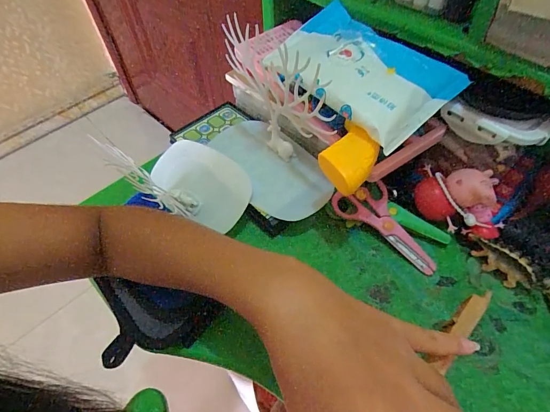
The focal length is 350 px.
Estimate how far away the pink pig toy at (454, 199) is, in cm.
35.3
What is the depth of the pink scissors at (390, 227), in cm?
36.7
